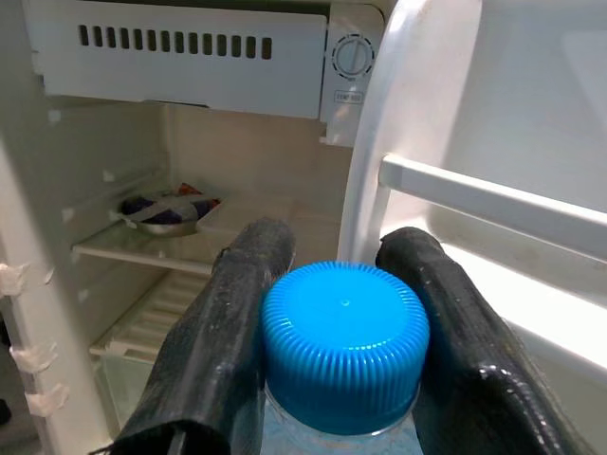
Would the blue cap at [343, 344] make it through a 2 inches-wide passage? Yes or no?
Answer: Yes.
